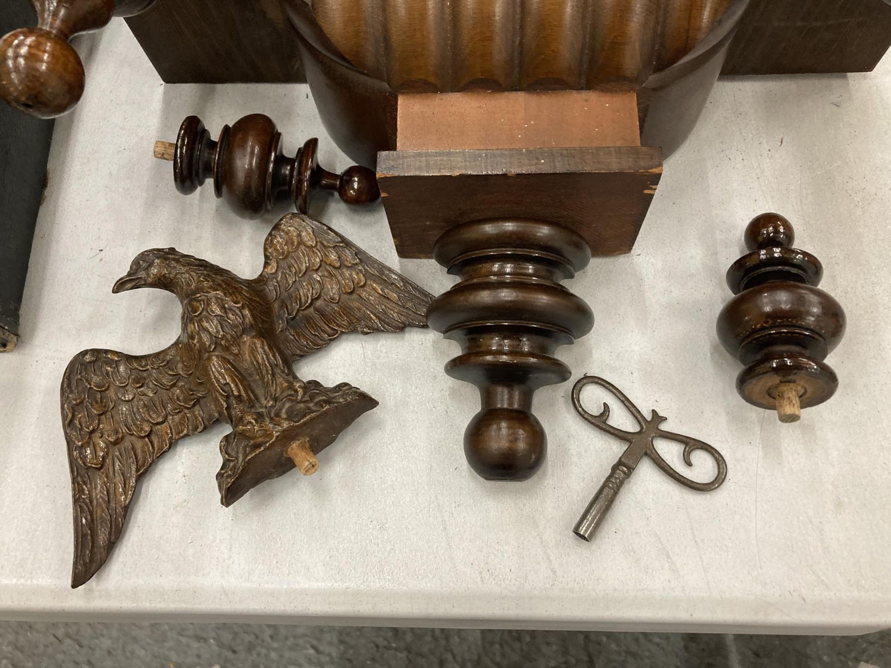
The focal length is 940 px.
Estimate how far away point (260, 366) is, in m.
0.41
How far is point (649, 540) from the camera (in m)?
0.41
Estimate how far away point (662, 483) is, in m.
0.42
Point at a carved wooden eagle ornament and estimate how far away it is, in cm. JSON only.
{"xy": [224, 371], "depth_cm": 40.9}
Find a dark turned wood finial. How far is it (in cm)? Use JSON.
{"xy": [509, 330], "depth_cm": 39.4}
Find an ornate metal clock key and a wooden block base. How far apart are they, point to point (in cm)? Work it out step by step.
Ornate metal clock key: at (635, 454), depth ≈ 41.5 cm
Wooden block base: at (519, 191), depth ≈ 38.1 cm
Difference in the image plane ≈ 12.3 cm
Depth difference = 41.5 - 38.1 = 3.4 cm
Total distance = sqrt(difference in the image plane^2 + depth difference^2) = sqrt(12.3^2 + 3.4^2) = 12.8 cm
